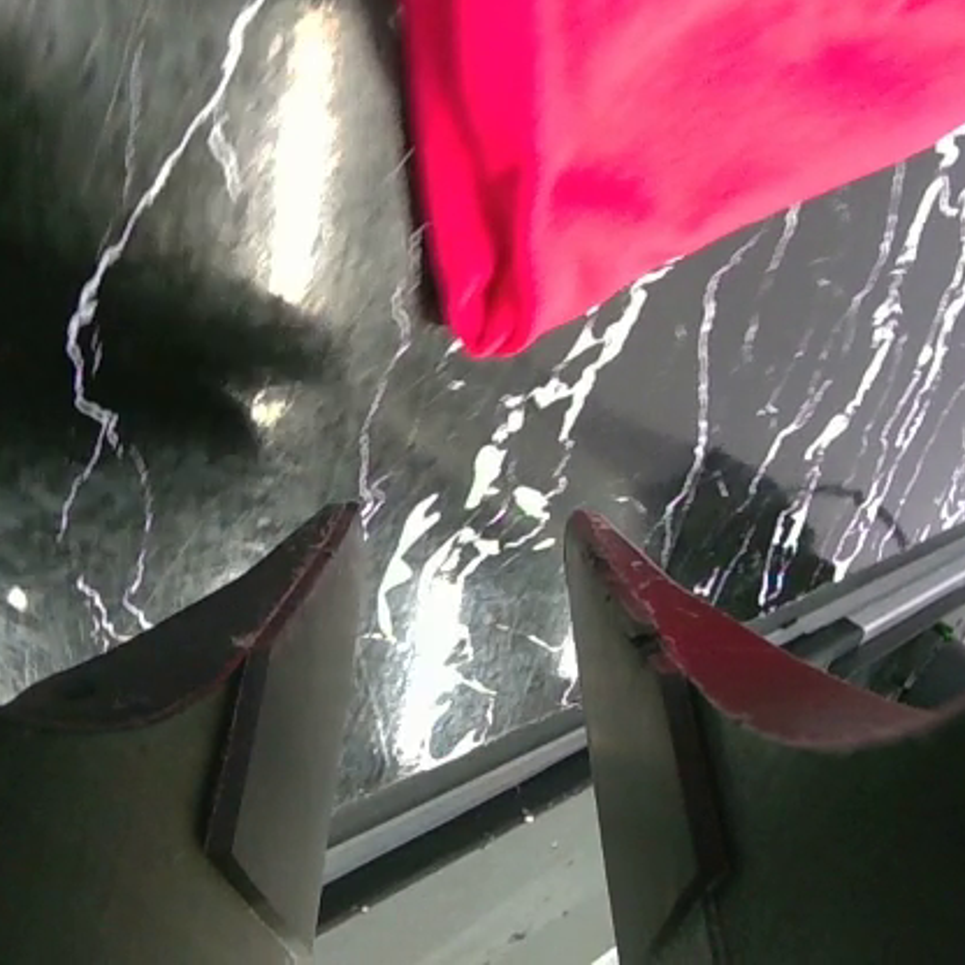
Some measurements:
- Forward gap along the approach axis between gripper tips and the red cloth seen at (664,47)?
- Roughly 0.065 m ahead of the tips.
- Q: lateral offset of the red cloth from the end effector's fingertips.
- Approximately 0.034 m right.
